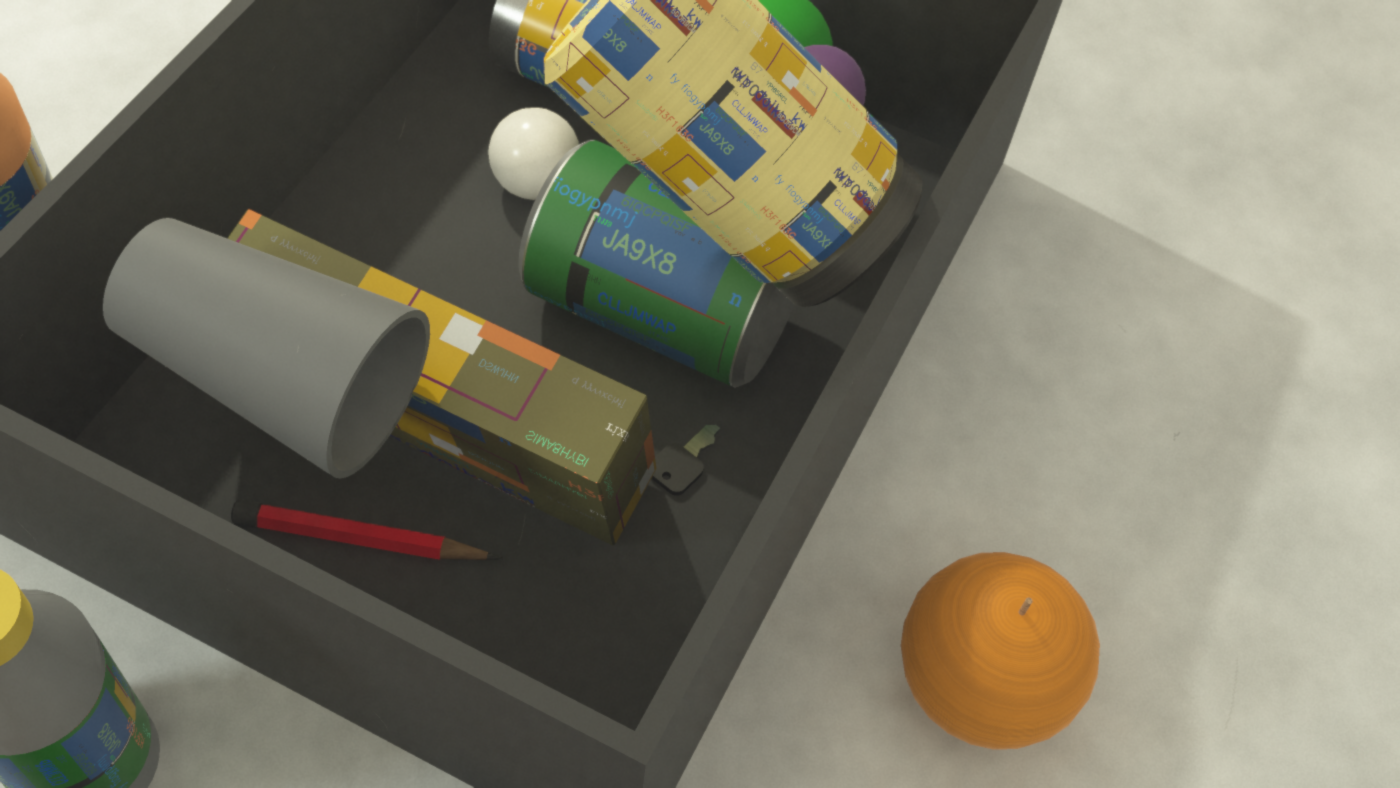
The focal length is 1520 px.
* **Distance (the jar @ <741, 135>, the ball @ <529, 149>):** 18 cm
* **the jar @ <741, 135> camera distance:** 55 cm
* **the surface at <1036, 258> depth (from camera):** 74 cm
